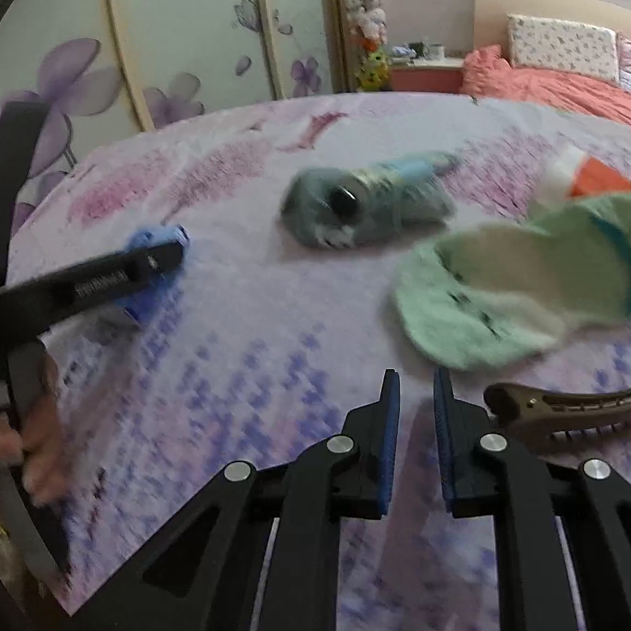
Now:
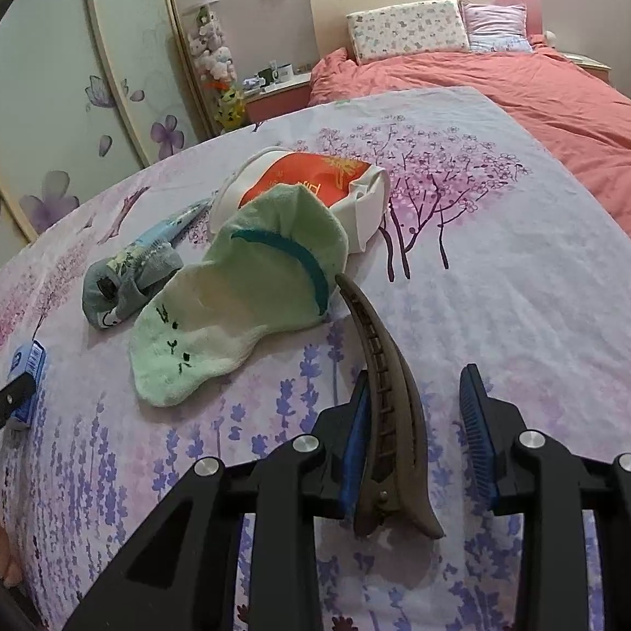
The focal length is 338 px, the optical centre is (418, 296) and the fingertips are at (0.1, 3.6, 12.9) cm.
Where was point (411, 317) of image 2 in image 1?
out of view
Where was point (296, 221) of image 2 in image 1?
out of view
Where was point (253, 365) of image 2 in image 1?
[566, 348]
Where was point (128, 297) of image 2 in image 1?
[381, 223]
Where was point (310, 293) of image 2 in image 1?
[627, 298]
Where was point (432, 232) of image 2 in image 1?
out of view
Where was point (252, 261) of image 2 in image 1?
[583, 248]
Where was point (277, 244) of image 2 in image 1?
[619, 244]
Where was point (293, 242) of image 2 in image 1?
[630, 249]
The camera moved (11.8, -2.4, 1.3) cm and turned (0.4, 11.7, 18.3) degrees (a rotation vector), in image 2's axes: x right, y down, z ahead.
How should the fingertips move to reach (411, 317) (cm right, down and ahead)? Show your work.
Match in image 1: out of view, so can't triangulate
Depth: about 15.1 cm
Right of the camera = (x - centre x) * depth / focal length = (411 - 418) * 15.1 / 338 = -0.3 cm
Down from the camera = (y - centre y) * depth / focal length = (317 - 296) * 15.1 / 338 = 0.9 cm
From the fingertips = (right, down, depth) - fingertips = (-0.3, 0.9, 15.1) - (0.1, 3.6, 12.9) = (-0.4, -2.7, 2.2) cm
Between the fingers? no
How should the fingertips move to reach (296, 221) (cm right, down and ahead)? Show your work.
Match in image 1: out of view, so can't triangulate
Depth: about 13.7 cm
Right of the camera: about -5.3 cm
Down from the camera: about -3.3 cm
From the fingertips = (right, down, depth) - fingertips = (-5.3, -3.3, 13.7) - (0.1, 3.6, 12.9) = (-5.4, -6.9, 0.8) cm
Between the fingers? no
